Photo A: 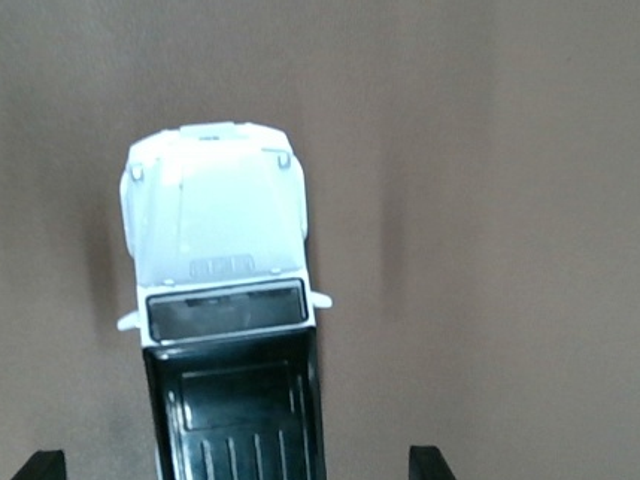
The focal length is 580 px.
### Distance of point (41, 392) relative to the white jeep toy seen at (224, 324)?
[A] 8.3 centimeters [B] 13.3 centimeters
A

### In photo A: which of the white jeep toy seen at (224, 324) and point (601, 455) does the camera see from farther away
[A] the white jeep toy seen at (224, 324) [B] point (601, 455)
B

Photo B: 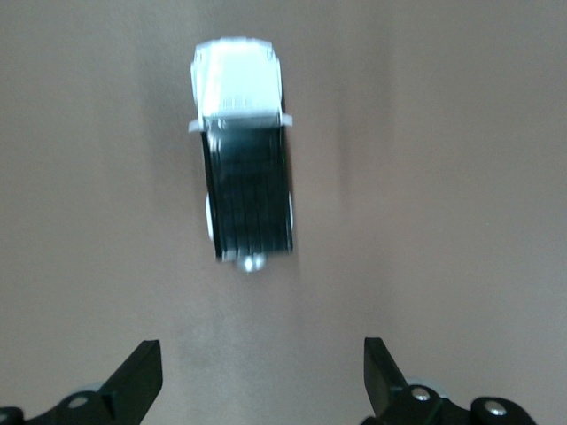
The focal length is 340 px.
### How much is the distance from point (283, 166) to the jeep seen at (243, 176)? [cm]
2.5 centimeters

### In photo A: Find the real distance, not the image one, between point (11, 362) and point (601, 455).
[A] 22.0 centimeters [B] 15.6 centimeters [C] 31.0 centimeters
A

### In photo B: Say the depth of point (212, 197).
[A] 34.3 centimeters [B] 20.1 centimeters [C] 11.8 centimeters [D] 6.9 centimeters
B

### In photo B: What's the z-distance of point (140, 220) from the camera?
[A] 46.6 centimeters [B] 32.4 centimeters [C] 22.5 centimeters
C

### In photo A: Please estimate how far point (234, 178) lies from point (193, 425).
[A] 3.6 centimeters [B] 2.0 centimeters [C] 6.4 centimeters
C

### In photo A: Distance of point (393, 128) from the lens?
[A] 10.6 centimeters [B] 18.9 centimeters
B

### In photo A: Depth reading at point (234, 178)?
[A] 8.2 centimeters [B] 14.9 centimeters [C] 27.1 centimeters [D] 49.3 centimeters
B

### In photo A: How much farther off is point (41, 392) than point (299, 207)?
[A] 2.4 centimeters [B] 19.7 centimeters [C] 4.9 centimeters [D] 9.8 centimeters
A

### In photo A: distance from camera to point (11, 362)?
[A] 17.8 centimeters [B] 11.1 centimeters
A

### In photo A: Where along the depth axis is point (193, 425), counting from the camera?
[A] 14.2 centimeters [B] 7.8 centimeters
A

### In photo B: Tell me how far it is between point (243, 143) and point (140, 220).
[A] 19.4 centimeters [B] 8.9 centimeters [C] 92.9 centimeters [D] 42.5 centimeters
B

